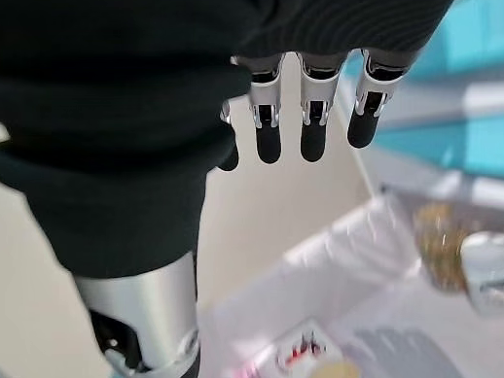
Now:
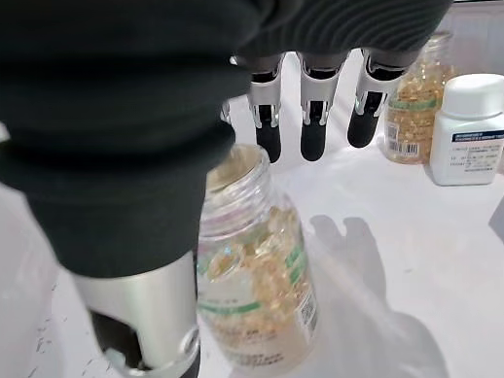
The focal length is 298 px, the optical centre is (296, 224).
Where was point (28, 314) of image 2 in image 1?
out of view
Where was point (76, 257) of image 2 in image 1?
on the gripper
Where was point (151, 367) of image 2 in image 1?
on the gripper
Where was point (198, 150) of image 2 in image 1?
on the gripper
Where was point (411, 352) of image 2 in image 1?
out of view
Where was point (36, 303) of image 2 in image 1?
out of view
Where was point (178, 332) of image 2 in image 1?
on the gripper
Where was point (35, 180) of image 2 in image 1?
on the gripper
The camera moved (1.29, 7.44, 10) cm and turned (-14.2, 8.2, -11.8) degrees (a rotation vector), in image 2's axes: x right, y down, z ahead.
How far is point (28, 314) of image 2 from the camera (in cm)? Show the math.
Same point in image 1: out of view, so can't triangulate
Depth by eye ~ 19.4 cm
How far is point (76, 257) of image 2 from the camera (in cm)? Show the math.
Same point in image 1: it moves with the camera, so can't triangulate
Depth by eye ~ 5.5 cm
